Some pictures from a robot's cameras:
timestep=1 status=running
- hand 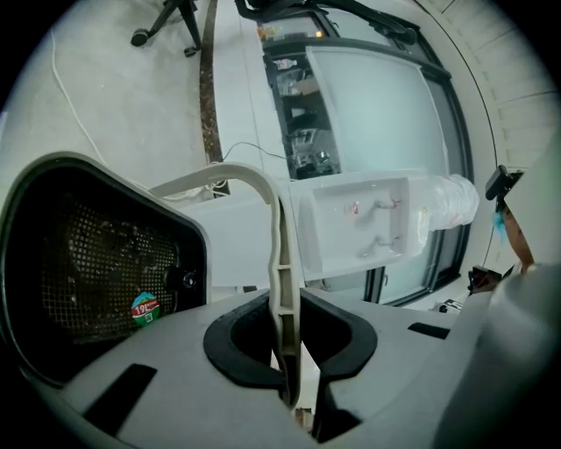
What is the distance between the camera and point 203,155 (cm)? ~56.6 cm
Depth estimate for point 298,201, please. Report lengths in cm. ~32.6 cm
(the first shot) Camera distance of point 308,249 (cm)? ~34.6 cm
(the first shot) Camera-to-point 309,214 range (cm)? ~31.6 cm
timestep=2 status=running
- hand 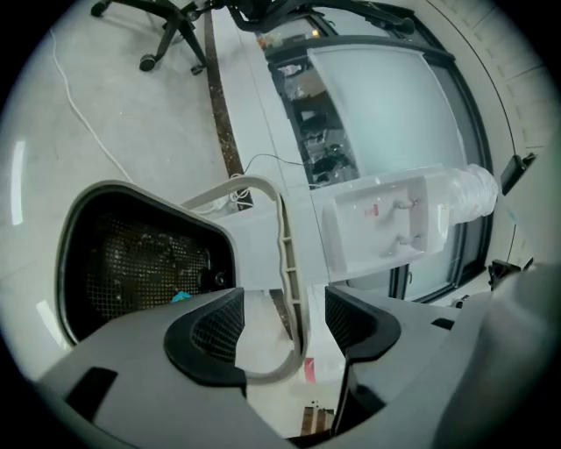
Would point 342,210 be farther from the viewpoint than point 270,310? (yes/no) no
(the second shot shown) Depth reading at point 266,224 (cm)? ~38.1 cm
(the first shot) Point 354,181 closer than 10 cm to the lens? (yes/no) no
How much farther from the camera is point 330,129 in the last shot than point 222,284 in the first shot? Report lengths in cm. 41.2 cm
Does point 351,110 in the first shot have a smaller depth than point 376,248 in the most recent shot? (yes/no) no
